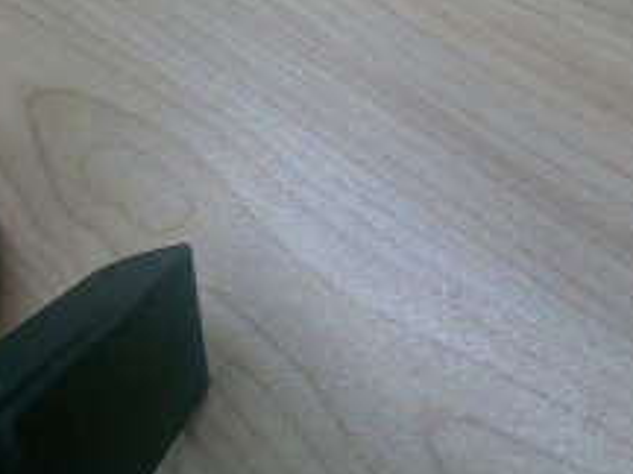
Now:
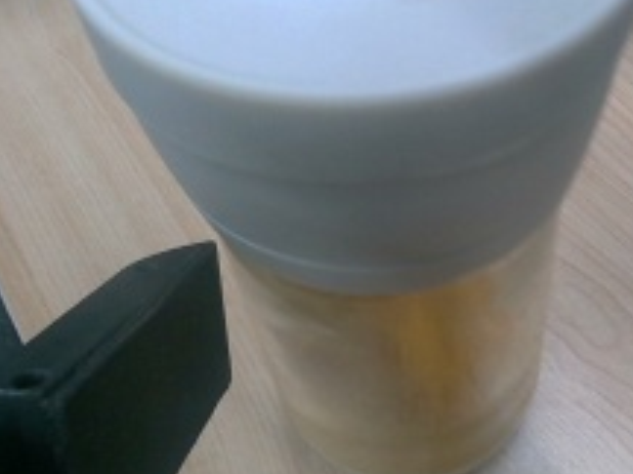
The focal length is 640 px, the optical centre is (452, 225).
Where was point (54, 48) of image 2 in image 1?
out of view
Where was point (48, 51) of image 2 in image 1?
out of view
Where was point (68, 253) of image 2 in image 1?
out of view
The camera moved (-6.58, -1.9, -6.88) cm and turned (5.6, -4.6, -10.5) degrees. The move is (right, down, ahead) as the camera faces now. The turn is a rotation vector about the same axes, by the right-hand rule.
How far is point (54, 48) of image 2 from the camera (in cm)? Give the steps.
In image 1: out of view, so can't triangulate
Depth ≈ 22.7 cm
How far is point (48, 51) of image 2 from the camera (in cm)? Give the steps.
In image 1: out of view, so can't triangulate
Depth ≈ 22.5 cm
